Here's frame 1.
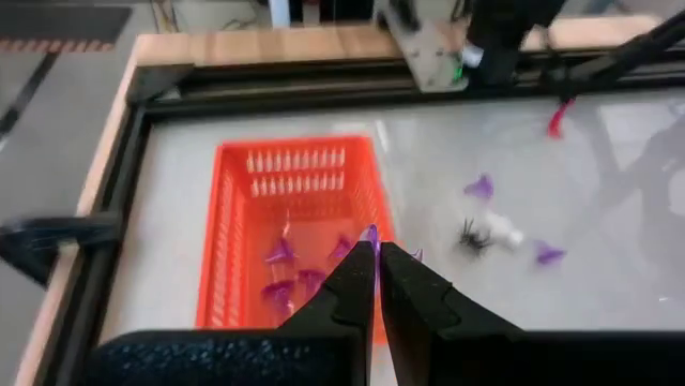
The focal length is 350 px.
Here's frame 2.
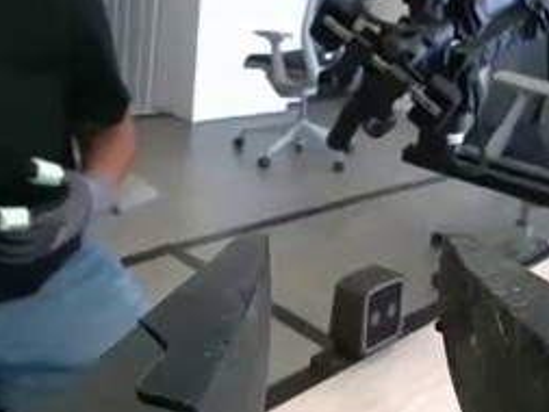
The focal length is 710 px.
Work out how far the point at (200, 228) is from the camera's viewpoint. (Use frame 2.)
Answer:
3136 millimetres
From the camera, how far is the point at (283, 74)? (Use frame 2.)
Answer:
4813 millimetres
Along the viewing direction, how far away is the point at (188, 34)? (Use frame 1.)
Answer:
455 millimetres
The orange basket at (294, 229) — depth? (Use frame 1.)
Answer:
275 millimetres
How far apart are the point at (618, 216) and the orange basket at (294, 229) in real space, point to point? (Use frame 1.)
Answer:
283 millimetres
